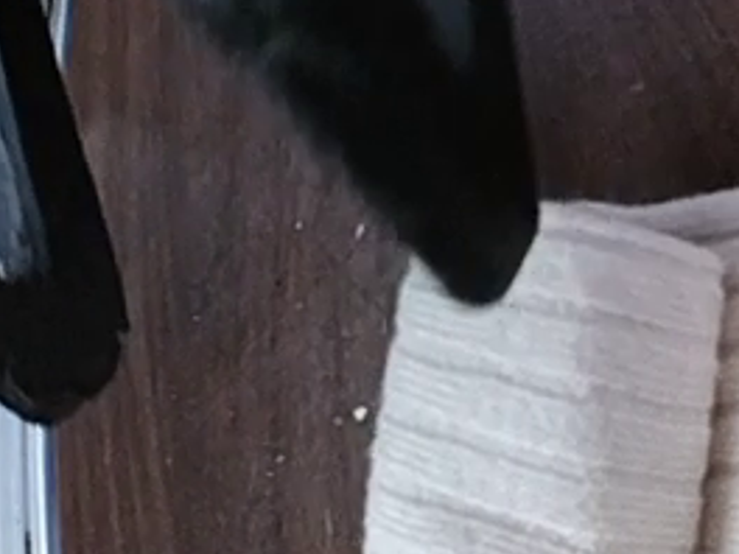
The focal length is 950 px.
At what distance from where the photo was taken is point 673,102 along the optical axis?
104mm

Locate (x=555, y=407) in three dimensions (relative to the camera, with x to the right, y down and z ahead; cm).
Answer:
(1.6, 1.1, 8.1)

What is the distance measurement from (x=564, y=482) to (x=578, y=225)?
0.02 m

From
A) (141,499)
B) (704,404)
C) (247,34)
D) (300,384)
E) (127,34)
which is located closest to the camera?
(247,34)

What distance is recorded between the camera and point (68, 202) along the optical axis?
0.332 feet

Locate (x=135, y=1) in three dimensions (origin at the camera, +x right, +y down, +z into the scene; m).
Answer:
(-0.064, -0.073, 0.244)

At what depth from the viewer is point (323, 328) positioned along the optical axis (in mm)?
148

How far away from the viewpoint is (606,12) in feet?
0.38

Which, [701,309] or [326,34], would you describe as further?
[701,309]

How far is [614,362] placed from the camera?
3.23 inches

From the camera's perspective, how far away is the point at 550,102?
0.395 ft

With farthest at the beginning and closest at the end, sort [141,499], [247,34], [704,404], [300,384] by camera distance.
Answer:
[141,499]
[300,384]
[704,404]
[247,34]

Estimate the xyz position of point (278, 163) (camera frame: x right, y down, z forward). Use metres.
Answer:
(-0.016, -0.020, 0.169)

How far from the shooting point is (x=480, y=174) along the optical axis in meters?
0.07

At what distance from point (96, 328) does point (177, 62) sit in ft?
0.41

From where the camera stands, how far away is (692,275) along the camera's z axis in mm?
86

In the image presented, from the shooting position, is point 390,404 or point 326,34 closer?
point 326,34

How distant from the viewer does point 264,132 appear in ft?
0.57

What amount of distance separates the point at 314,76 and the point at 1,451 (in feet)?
0.77

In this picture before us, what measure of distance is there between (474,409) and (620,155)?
4.2 centimetres

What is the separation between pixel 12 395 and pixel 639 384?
0.06m

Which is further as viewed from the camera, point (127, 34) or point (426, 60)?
point (127, 34)
